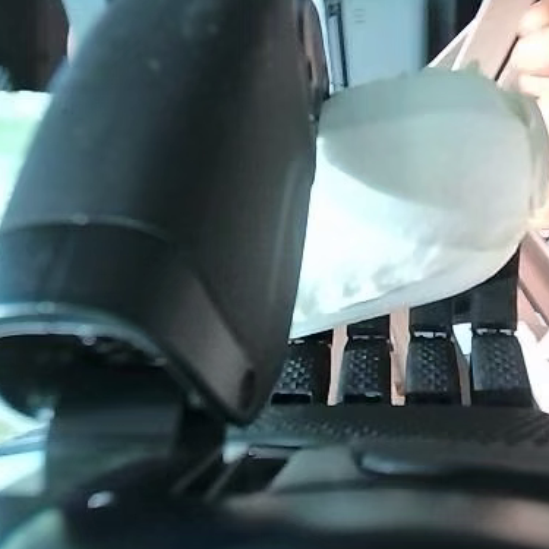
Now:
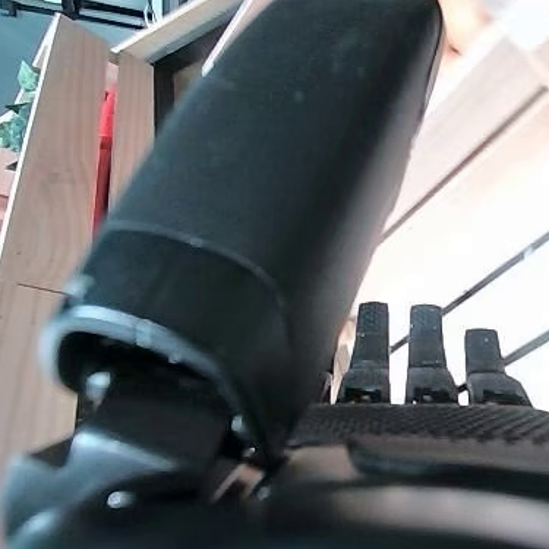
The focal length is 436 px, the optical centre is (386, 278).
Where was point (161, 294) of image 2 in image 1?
on the gripper
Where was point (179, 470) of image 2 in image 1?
on the gripper
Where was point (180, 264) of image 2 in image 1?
on the gripper
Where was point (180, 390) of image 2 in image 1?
on the gripper
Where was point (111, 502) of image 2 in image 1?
on the gripper
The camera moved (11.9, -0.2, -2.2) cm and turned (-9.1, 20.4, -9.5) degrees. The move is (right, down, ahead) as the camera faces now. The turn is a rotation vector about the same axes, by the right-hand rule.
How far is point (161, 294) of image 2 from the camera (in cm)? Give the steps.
Same point in image 1: it moves with the camera, so can't triangulate
Estimated depth ≈ 5.0 cm
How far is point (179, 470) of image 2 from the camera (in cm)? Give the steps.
Same point in image 1: it moves with the camera, so can't triangulate
Estimated depth ≈ 4.9 cm
